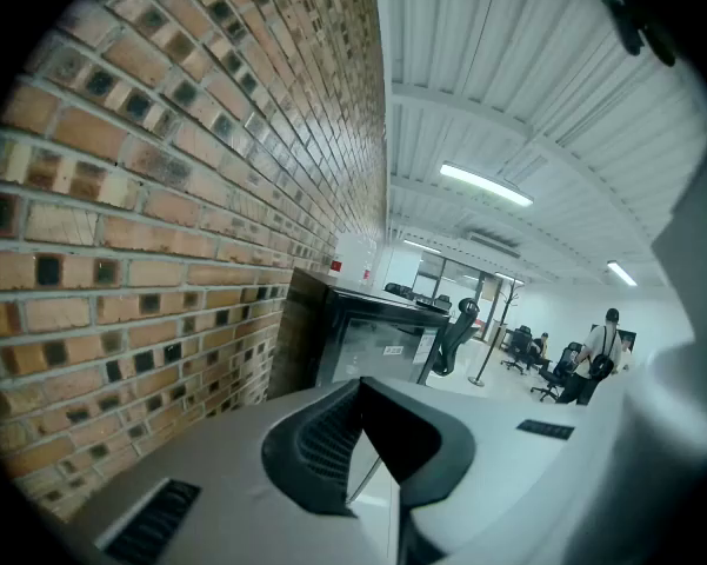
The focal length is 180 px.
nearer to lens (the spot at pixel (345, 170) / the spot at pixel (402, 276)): spot at pixel (345, 170)
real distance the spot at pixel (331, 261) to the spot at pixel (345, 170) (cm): 58
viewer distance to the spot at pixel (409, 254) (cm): 452
